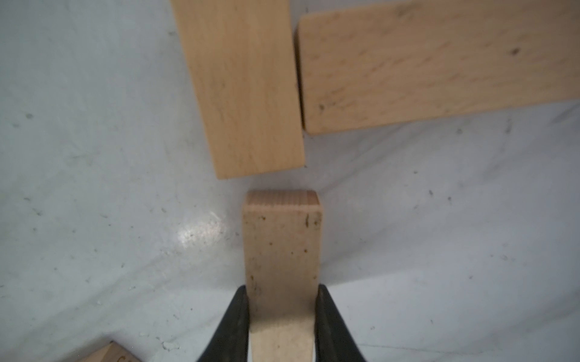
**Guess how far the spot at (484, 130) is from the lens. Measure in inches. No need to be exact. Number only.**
3

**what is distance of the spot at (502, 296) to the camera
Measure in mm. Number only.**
104

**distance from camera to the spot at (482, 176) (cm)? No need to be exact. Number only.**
8

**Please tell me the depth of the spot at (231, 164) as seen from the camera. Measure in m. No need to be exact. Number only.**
0.06

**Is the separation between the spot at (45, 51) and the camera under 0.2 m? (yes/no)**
yes

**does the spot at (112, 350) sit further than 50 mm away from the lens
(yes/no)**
yes

